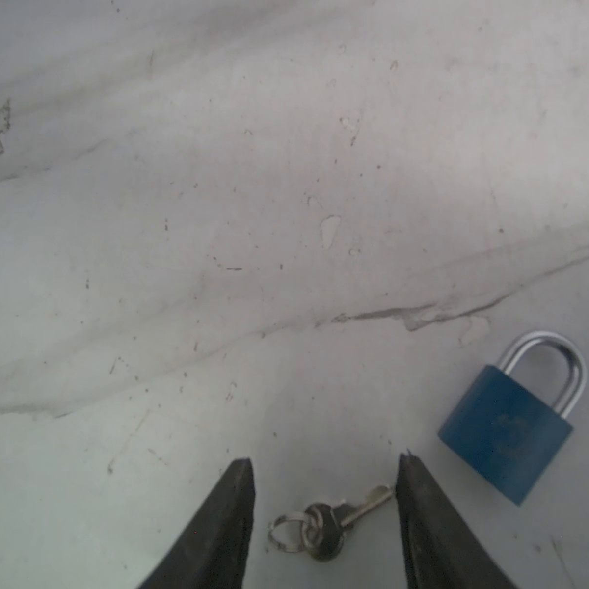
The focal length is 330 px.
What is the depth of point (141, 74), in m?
0.14
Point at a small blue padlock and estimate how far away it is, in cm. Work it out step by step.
Pixel: (502, 430)
Edge pixels: (477, 470), (570, 341)
Size in the image = √((570 − 477)² + (470 − 341)²) = 159 px
Actual size ≈ 4.3 cm
Distance = focal length × actual size ÷ size in the image = 330 × 4.3 ÷ 159 = 8.9 cm
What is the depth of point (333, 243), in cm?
11.4
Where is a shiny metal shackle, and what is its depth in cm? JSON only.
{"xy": [539, 338], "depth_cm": 9.6}
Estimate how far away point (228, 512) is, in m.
0.07
